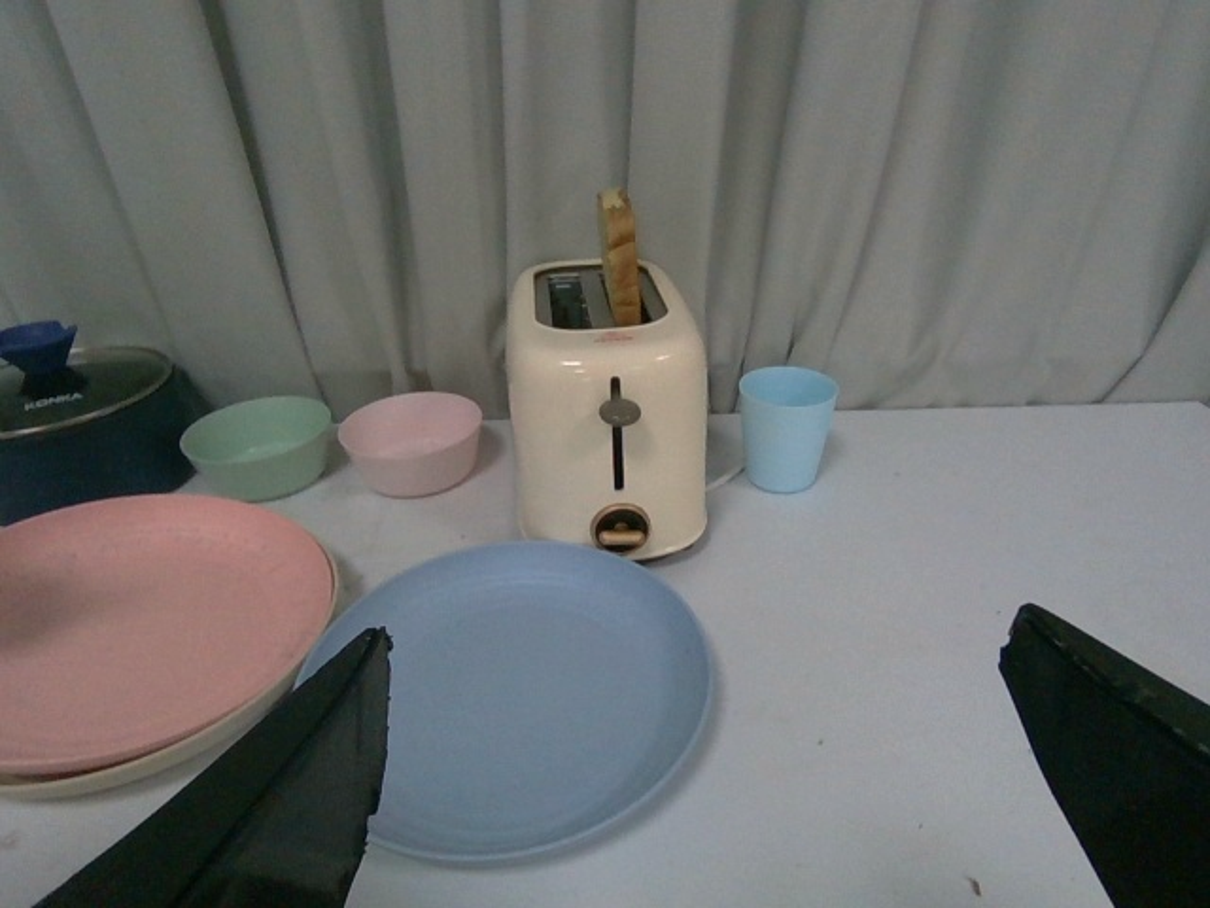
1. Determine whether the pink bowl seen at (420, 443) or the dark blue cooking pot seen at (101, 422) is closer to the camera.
The closer one is the dark blue cooking pot.
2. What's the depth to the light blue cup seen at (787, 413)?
The camera is 22.4 inches from the light blue cup seen at (787, 413).
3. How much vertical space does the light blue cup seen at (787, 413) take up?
Its top is 3.2 inches up.
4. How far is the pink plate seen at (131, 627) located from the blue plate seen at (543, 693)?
Around 11.0 inches, point to point.
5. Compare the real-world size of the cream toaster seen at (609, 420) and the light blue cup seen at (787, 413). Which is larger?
the cream toaster
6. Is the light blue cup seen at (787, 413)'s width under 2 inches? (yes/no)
No
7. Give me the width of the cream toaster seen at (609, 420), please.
It measures about 5.0 inches.
